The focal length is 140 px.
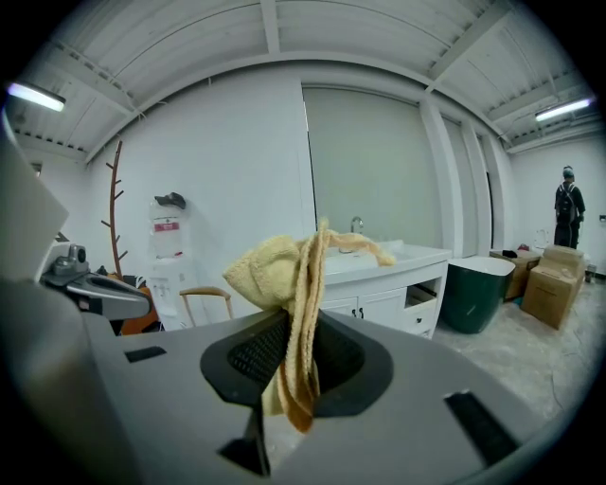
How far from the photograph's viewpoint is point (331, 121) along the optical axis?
1159mm

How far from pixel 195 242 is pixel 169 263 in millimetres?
278

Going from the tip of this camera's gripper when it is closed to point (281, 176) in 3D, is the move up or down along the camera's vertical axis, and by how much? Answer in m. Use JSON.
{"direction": "up", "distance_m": 0.545}

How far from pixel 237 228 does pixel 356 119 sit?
1585 mm

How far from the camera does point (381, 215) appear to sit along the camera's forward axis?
123.4 cm

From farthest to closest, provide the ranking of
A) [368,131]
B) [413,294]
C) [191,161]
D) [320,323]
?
1. [368,131]
2. [191,161]
3. [413,294]
4. [320,323]

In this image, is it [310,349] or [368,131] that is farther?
[368,131]

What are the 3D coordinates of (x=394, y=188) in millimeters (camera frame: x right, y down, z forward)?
(912, -519, 1230)

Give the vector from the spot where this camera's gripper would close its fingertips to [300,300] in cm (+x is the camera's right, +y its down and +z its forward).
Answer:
(0.6, -1.3, -1.6)

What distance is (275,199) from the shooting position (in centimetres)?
105.5

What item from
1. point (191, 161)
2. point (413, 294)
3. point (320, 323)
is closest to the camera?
point (320, 323)

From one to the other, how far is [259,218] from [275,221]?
12.0 cm

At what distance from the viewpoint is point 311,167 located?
104.6 centimetres

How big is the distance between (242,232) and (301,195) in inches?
21.15

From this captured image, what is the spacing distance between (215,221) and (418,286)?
1663 mm

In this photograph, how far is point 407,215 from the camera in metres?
1.254

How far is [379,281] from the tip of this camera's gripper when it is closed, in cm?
66.9

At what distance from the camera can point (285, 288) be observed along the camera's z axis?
0.311ft

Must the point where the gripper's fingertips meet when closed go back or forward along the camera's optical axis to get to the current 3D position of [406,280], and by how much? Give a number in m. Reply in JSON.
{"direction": "forward", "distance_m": 0.540}

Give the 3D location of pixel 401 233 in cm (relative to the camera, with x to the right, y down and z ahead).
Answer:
(99.4, -6.8, 125.9)

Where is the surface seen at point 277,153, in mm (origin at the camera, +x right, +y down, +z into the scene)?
(-196, -689, 1029)

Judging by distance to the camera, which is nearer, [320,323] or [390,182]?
[320,323]

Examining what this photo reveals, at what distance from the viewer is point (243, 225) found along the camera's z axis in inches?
41.78

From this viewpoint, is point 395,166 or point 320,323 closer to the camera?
point 320,323

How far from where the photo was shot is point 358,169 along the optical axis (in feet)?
3.932

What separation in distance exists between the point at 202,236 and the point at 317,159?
1.201m

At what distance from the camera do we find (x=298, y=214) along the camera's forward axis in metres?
1.069
